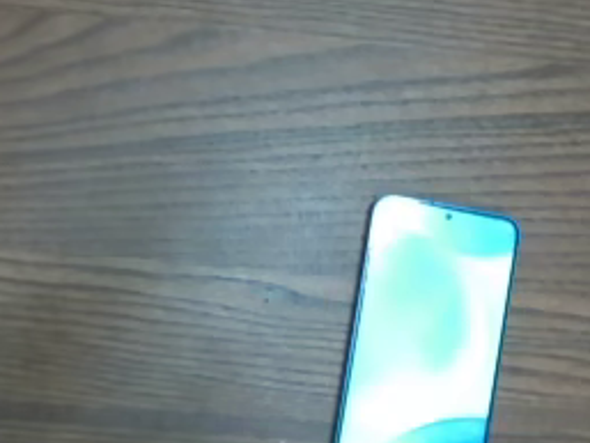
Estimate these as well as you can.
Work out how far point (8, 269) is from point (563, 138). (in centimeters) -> 29.0 centimeters.
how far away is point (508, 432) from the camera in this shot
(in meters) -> 0.385 meters.
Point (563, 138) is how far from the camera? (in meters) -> 0.407 meters.
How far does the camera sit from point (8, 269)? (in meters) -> 0.348 meters.
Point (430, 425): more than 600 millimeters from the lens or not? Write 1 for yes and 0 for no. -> 0
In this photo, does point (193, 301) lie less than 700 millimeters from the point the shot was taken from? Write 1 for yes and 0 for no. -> 1
